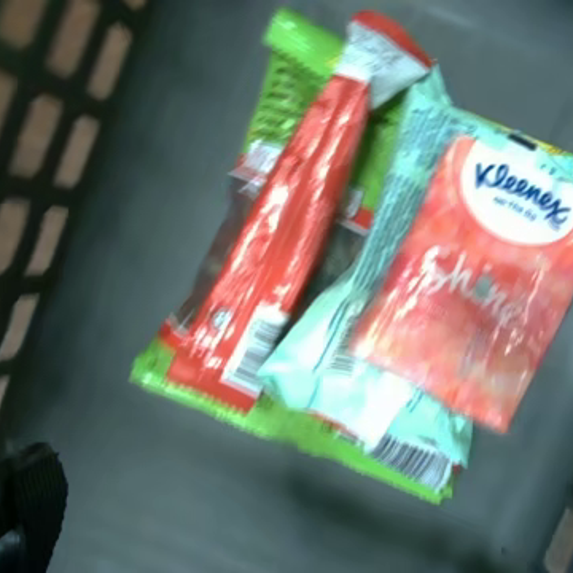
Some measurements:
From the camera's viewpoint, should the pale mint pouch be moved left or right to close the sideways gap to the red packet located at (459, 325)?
Right.
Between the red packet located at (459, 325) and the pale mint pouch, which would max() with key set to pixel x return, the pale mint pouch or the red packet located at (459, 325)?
The red packet.
